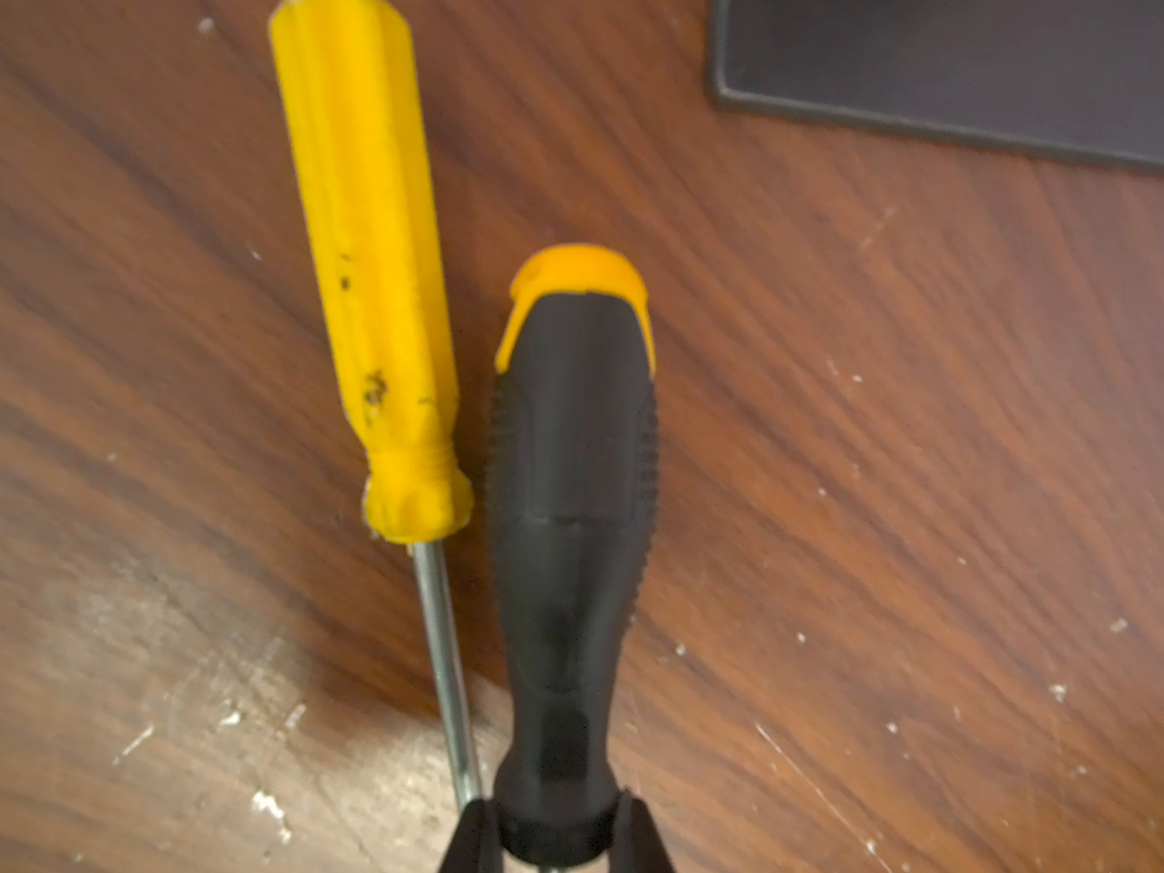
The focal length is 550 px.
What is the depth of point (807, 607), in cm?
12.7
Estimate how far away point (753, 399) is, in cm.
11.3
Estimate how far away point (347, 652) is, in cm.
10.2
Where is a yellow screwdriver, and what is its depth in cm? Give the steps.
Position in the image: (369, 247)
Edges: (343, 403), (457, 381)
Apparent size = sqrt((457 - 343)**2 + (403 - 381)**2) = 116 px
Actual size ~ 1.7 cm
Distance = focal length * actual size / apparent size = 550 * 1.7 / 116 = 8.1 cm
